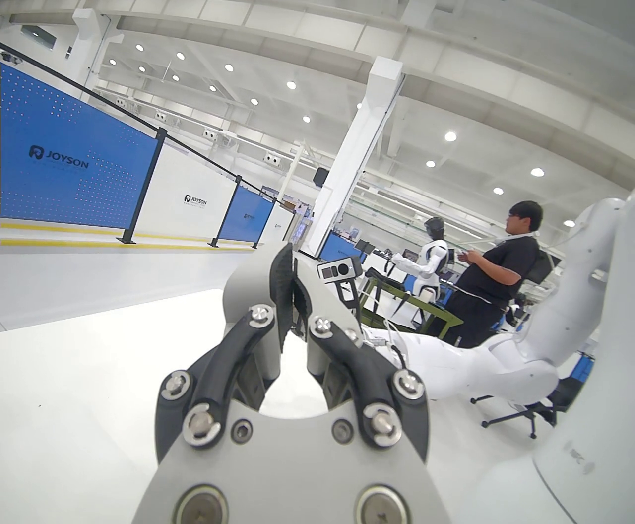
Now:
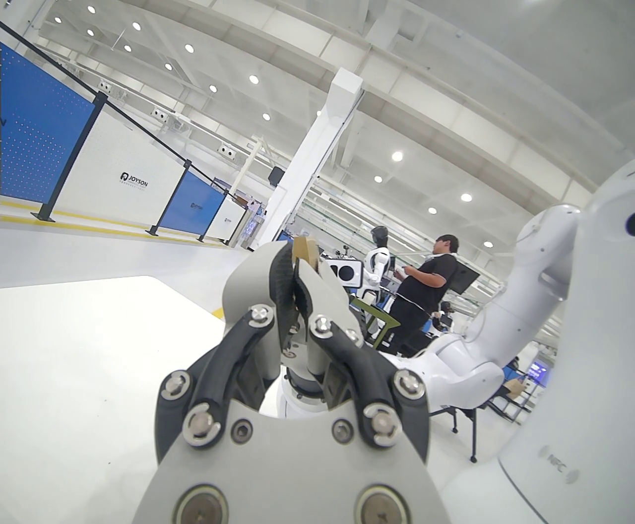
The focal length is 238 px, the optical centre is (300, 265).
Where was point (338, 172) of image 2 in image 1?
[385, 163]
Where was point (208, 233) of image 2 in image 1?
[261, 240]
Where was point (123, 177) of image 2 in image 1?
[186, 199]
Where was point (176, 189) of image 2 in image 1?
[230, 203]
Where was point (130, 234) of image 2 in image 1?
[195, 248]
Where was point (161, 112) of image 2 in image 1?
[211, 132]
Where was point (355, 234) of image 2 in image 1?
[409, 226]
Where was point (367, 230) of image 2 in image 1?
[422, 221]
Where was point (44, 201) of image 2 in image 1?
[126, 227]
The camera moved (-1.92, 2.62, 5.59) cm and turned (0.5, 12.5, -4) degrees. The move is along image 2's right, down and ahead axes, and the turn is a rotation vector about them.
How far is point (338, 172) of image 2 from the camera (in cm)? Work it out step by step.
Same point in image 1: (385, 163)
Lens distortion: small
With the camera's turn undone = (385, 163) rotated by (-0.5, -12.5, 4) degrees = (336, 175)
Disparity in y = 175 - 172 = 3 px, too small to triangulate
Depth ≈ 592.0 cm
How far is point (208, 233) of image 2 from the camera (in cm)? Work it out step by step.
Same point in image 1: (261, 240)
Lens distortion: small
With the camera's turn undone = (261, 240) rotated by (-0.5, -12.5, 4) degrees = (207, 236)
Disparity in y = 236 - 233 = 3 px, too small to triangulate
Depth ≈ 475.0 cm
